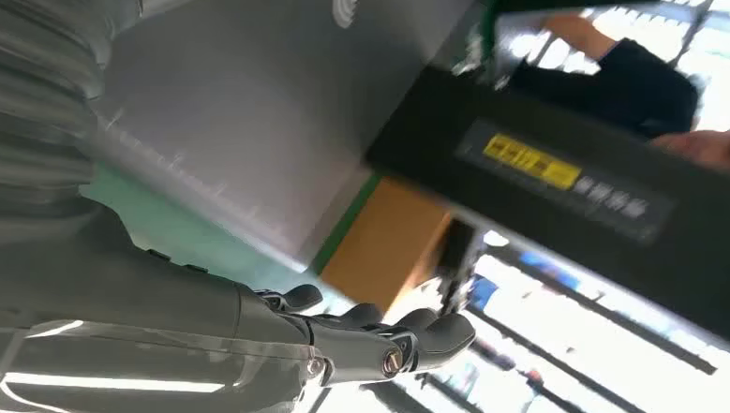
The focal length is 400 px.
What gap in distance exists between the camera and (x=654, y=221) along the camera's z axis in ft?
1.09

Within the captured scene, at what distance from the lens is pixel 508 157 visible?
380 mm

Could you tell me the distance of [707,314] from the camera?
0.31 m

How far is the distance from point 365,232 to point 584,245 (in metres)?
0.27

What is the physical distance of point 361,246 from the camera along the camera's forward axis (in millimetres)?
533

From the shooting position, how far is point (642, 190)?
34.0cm

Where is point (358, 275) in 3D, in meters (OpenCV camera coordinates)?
(-0.008, 0.090, 0.526)

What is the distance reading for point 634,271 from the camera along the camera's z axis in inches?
12.95

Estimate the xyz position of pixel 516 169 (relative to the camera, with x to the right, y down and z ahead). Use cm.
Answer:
(14.1, -3.4, 37.5)

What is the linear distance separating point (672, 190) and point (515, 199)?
0.12 meters

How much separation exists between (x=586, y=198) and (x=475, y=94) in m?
0.14

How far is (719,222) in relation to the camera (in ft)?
1.05

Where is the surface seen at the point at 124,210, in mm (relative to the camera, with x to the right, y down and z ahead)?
(-151, 2, 252)

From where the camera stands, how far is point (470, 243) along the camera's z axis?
52.4 centimetres

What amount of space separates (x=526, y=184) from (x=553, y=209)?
32 mm

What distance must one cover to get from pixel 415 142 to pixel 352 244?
0.18 meters

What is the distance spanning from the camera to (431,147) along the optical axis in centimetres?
40.6

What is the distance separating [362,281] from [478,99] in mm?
263
